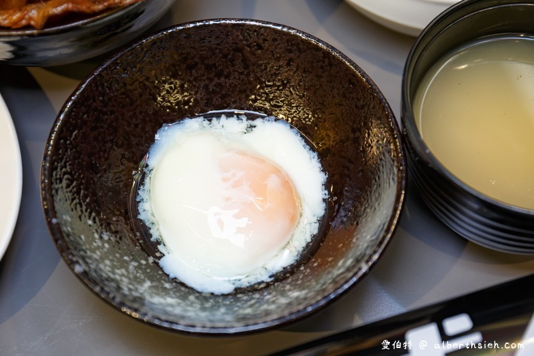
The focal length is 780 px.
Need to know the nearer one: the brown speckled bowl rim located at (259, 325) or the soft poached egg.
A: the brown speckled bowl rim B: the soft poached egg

A

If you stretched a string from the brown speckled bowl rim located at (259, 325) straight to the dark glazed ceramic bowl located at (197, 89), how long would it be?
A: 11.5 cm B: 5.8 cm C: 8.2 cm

A

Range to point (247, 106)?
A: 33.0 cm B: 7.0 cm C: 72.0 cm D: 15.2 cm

A

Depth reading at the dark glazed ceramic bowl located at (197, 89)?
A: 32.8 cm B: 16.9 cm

A

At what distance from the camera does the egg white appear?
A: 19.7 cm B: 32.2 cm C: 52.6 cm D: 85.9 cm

B

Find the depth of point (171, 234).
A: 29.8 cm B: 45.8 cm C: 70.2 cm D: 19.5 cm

A

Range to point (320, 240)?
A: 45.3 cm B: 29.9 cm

B

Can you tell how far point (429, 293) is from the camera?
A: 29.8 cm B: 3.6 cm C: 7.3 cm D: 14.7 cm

A

